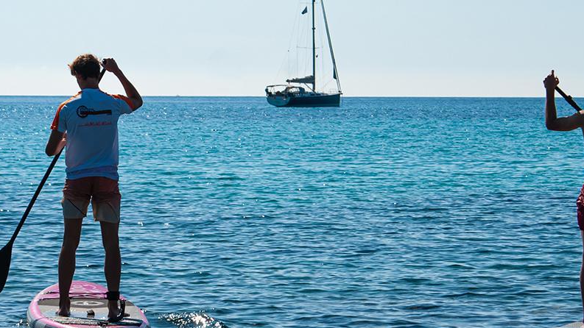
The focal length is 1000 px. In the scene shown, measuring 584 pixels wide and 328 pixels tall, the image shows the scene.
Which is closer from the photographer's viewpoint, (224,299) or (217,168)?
(224,299)

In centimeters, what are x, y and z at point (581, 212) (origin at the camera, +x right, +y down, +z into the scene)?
(265, 45, 909)

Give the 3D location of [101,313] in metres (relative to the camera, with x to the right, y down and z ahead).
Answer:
(-1.97, 1.56, 10.42)

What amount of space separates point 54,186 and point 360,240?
1609cm

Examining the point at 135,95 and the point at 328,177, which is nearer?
the point at 135,95

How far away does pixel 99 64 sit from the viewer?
973 cm

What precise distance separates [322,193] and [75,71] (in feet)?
58.8

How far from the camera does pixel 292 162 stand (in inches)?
1641

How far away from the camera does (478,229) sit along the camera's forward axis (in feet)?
62.8

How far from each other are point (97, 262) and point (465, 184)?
1699 centimetres

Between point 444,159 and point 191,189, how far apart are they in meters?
17.6

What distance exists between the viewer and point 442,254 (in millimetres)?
15975

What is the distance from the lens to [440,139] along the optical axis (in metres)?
67.0

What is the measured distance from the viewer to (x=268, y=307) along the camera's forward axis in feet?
39.1

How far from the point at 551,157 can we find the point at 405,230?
28.8 m

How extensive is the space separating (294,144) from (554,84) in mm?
50591

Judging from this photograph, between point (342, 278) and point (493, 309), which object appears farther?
point (342, 278)

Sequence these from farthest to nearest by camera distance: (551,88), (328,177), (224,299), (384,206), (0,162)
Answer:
(0,162), (328,177), (384,206), (224,299), (551,88)

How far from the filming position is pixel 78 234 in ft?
32.2

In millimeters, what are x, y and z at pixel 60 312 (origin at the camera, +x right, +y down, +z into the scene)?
(-2380, 1524, 10302)

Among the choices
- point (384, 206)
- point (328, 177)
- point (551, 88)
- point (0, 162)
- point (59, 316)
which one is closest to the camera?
point (551, 88)

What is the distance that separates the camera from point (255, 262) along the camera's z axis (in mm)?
15244

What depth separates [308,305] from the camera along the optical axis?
11991 millimetres
